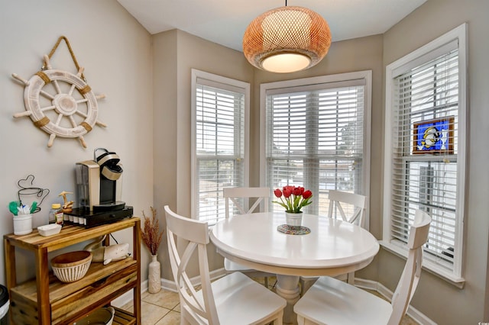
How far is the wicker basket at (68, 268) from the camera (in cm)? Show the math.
Edges: (50, 262), (91, 262)
Actual size: about 25.0 cm
Apparent size = 91 - 50 = 41 px
Focal length: about 250 px
Distance from the camera = focal length * actual size / apparent size = 250 * 25.0 / 41 = 152.4 cm
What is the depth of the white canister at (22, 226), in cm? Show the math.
Edges: (22, 214), (22, 235)
Actual size: about 12.2 cm
Apparent size = 235 - 214 = 21 px
Distance from the camera = focal length * actual size / apparent size = 250 * 12.2 / 21 = 145.2 cm
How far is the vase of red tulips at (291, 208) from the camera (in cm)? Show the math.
Edges: (294, 185), (294, 227)
Actual size: about 30.3 cm
Apparent size = 227 - 185 = 42 px
Distance from the camera = focal length * actual size / apparent size = 250 * 30.3 / 42 = 180.4 cm
